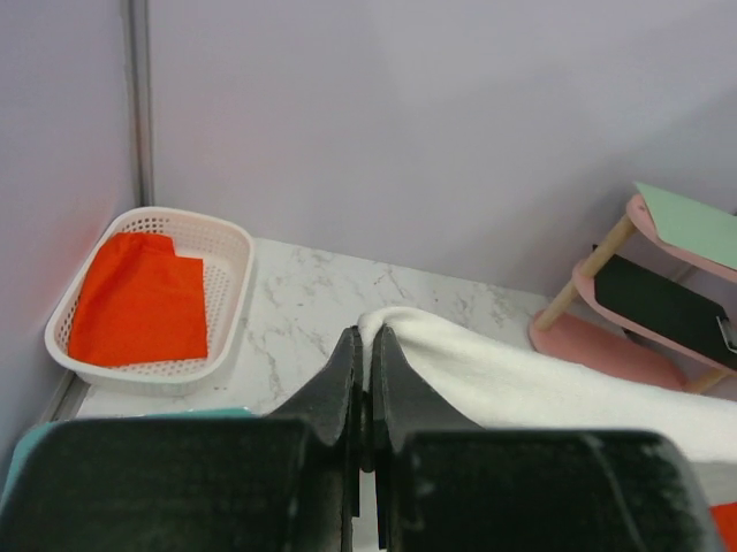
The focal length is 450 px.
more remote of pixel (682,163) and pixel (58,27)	Pixel (682,163).
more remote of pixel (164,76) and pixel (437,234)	Pixel (437,234).
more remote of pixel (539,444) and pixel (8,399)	Pixel (8,399).
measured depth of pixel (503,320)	1020 millimetres.
